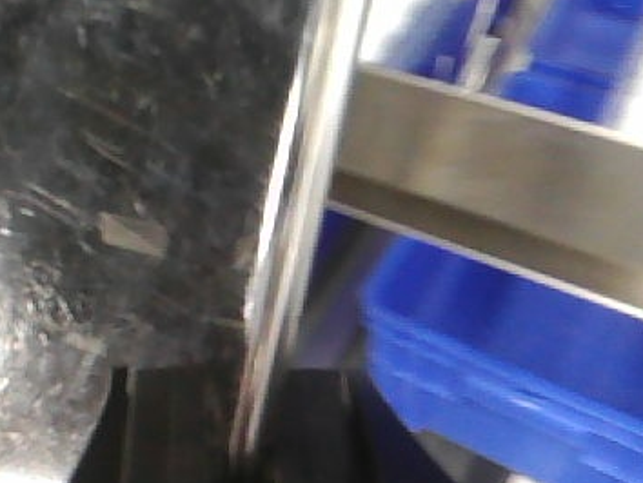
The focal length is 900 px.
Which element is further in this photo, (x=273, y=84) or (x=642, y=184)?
(x=642, y=184)

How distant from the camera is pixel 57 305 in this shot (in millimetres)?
152

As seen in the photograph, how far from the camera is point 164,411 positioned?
100 mm

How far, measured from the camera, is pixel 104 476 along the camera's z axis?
3.68 inches

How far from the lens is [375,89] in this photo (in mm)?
405

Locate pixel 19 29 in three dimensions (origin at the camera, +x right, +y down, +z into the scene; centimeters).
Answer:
(-5.1, -3.6, 14.7)

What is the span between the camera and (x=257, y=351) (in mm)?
108

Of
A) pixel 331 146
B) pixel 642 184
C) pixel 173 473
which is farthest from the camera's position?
pixel 642 184

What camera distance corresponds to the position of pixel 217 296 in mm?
145

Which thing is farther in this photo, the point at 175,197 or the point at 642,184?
the point at 642,184

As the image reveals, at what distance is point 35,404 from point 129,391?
0.193 ft

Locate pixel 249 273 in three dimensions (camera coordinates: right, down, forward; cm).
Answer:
(-1.1, 0.5, 13.9)

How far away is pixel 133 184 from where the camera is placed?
14.4 centimetres

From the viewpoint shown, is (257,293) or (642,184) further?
(642,184)

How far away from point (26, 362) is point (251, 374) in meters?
0.066

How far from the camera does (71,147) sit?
14.7cm

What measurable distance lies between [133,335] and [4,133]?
0.042 metres

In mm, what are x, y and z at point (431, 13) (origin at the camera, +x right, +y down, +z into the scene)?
(66, -137, 543)

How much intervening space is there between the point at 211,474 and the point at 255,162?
0.188ft

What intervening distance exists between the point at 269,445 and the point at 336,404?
10 mm

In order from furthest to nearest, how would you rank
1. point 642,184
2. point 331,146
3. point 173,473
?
point 642,184 > point 331,146 > point 173,473

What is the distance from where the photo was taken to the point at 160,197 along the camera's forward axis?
0.143 m

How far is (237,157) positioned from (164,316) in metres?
0.030
